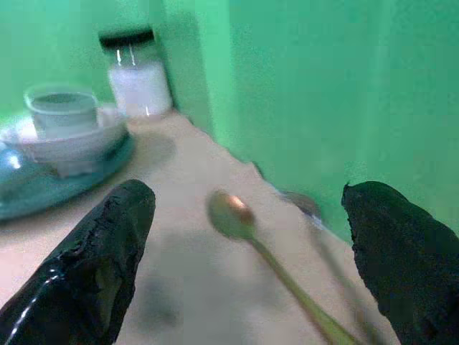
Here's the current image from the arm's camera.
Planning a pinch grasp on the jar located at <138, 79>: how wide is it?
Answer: Probably around 0.098 meters.
